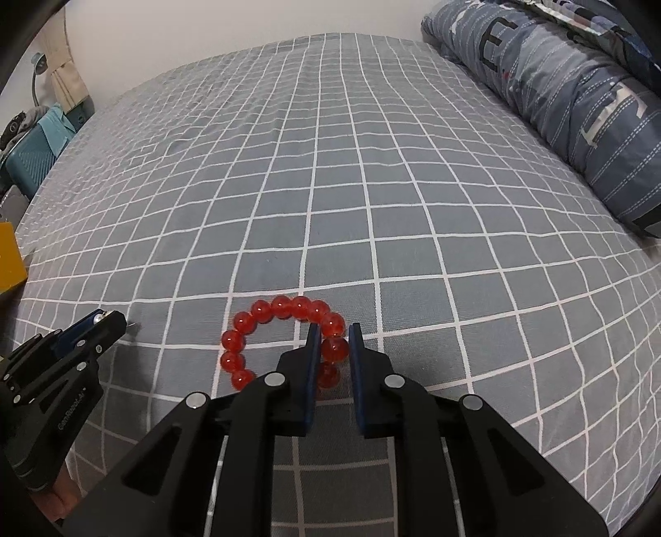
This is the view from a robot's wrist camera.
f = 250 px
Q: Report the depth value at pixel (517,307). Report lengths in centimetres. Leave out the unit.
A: 15
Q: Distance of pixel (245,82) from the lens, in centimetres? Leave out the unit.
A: 47
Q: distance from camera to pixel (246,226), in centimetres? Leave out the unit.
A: 20
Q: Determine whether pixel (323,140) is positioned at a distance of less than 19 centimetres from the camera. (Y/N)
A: N
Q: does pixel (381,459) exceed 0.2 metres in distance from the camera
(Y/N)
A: N
